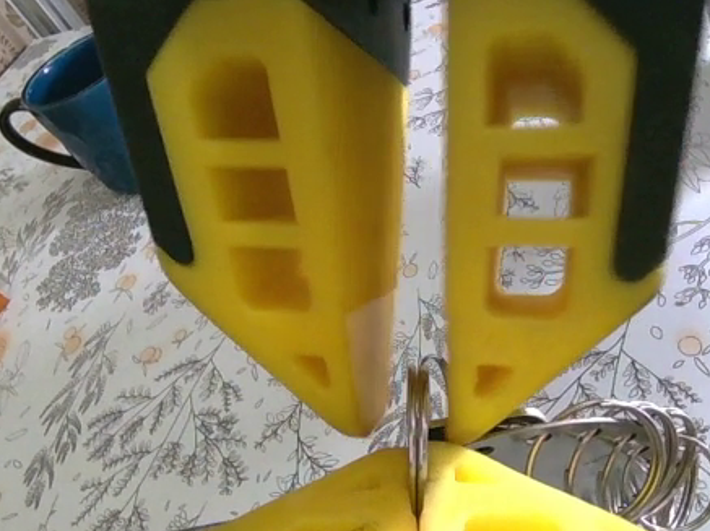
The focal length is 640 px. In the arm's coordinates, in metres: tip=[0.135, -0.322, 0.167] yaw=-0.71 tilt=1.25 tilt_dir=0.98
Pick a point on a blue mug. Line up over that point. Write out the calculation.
Blue mug: pixel (80, 101)
Spot straight below the gripper: below the picture
Gap right in the picture ≈ -0.233 m
Gap up in the picture ≈ 0.294 m
Picture right, in the arm's axes = (cos(yaw), sin(yaw)) = (cos(-0.71), sin(-0.71)) = (0.758, -0.652)
Picture up, in the arm's axes = (-sin(yaw), cos(yaw)) = (0.652, 0.758)
Move = gap right × picture right + gap up × picture up = -0.233 × (0.758, -0.652) + 0.294 × (0.652, 0.758) = (0.015, 0.375) m
Goal = tip + move = (0.135, -0.322) + (0.015, 0.375) = (0.150, 0.053) m
Distance to move = √(0.015² + 0.375²) = 0.375 m
Already lined up (within 0.02 m)? 0.375 ≥ 0.02, so no
